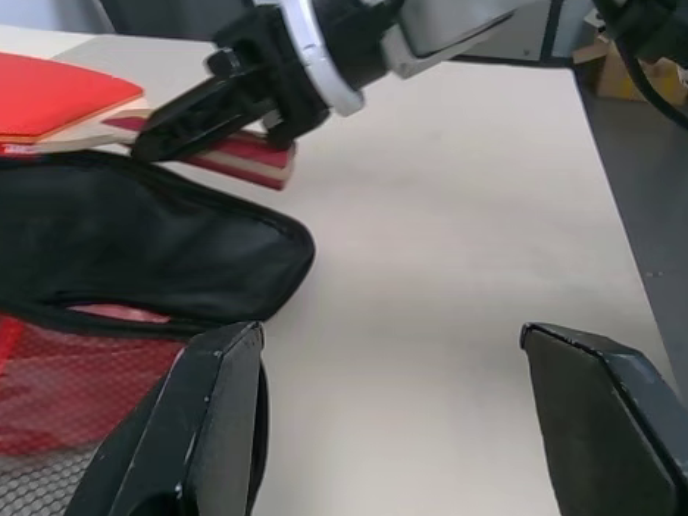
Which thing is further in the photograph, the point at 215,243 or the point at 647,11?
the point at 215,243

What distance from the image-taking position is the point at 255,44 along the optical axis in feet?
0.906

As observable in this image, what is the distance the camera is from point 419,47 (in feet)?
0.901

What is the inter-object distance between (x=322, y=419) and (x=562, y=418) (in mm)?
162

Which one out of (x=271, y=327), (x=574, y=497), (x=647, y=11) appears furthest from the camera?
(x=271, y=327)

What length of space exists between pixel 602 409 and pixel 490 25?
0.229 meters

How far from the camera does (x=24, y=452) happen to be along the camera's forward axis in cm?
21.4

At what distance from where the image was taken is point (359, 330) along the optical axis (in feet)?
0.937

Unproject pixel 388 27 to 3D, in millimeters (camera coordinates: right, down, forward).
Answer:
(20, -104, 269)

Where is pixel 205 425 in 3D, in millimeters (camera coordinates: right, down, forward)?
(-16, 19, 65)

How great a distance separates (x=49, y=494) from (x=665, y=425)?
20.5cm

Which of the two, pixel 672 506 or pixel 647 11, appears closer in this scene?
pixel 672 506

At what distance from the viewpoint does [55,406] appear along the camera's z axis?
9.12 inches

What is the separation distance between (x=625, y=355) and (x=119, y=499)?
65 mm

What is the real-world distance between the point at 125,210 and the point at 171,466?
326mm

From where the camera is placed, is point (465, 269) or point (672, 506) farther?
point (465, 269)

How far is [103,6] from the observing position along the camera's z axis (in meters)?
1.049

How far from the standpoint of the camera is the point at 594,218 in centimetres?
38.4

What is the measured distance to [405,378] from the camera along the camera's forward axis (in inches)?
10.18

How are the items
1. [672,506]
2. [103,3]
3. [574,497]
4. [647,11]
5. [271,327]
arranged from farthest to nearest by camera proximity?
1. [103,3]
2. [271,327]
3. [647,11]
4. [574,497]
5. [672,506]

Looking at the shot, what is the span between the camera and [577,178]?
432 mm

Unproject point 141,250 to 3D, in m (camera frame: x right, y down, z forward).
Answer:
(-0.112, -0.004, 0.325)

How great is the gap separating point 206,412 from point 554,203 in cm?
37.4
